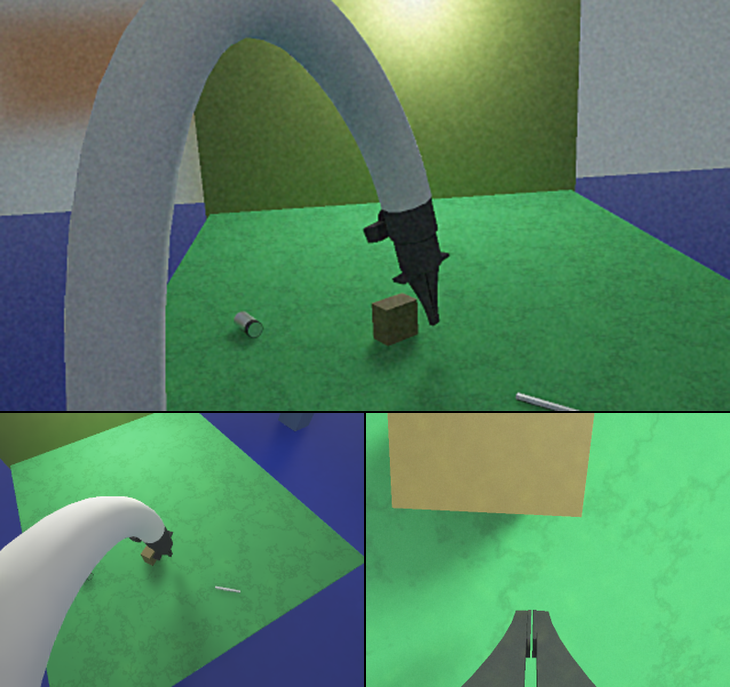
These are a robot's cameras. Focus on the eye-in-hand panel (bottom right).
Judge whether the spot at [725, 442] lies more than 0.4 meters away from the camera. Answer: No.
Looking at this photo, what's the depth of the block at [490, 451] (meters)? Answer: 0.094
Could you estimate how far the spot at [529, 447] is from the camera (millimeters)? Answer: 97
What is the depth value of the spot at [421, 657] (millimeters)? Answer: 167
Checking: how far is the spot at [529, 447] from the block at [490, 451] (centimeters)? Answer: 1.2
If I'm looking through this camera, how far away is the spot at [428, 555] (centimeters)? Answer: 15.3
